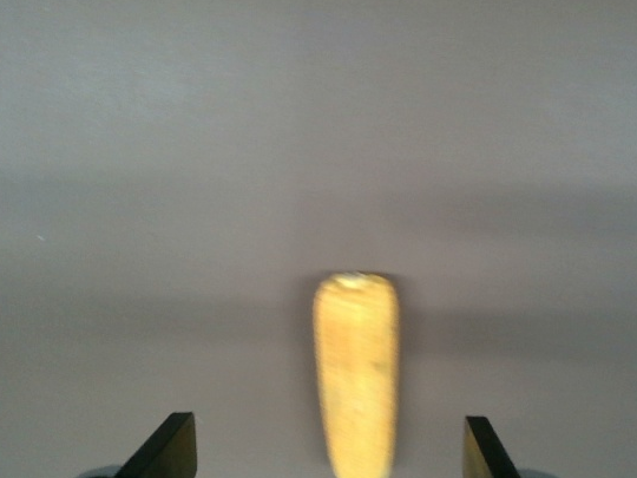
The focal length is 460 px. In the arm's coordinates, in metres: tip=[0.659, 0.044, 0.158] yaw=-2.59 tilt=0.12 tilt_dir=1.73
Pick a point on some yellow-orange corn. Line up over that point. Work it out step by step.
Yellow-orange corn: pixel (354, 305)
Going straight down, the gripper lands at: (352, 318)
Offset right in the image: about 0.002 m
Offset up in the image: about 0.008 m
Image right, in the arm's axes = (cos(yaw), sin(yaw)) = (cos(-2.59), sin(-2.59)) = (-0.852, -0.524)
Image up, in the arm's axes = (-sin(yaw), cos(yaw)) = (0.524, -0.852)
Move = offset right * image right + offset up * image up = 0.002 * (-0.852, -0.524) + 0.008 * (0.524, -0.852) = (0.002, -0.008) m
New position = tip + move = (0.659, 0.044) + (0.002, -0.008) = (0.661, 0.036) m
Distance to move = sqrt(0.002^2 + (-0.008)^2) = 0.008 m
Already lined up (within 0.02 m)? 0.008 < 0.02, so yes
